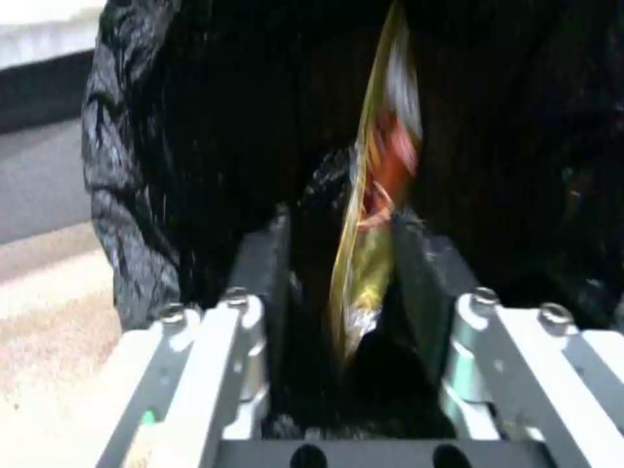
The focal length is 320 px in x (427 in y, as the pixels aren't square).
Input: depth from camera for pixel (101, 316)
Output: Estimated at 54 cm.
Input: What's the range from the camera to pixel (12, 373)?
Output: 48 cm.
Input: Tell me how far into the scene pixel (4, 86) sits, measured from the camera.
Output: I'd estimate 47 cm.
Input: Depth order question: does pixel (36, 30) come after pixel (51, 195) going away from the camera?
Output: no
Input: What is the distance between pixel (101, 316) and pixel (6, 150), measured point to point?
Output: About 26 cm, straight-line.
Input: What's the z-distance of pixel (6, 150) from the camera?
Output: That's 53 cm.
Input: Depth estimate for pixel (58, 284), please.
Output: That's 58 cm.
